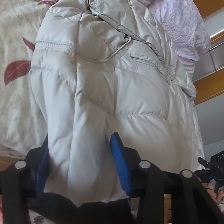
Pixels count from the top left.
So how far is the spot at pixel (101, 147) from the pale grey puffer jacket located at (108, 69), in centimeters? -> 10.8cm
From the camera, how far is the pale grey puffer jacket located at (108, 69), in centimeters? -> 18.1cm
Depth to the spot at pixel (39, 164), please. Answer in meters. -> 0.073m
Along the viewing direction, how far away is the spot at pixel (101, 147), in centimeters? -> 10.8cm
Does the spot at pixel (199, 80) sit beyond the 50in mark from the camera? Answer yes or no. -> Yes
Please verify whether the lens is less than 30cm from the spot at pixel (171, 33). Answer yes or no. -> No
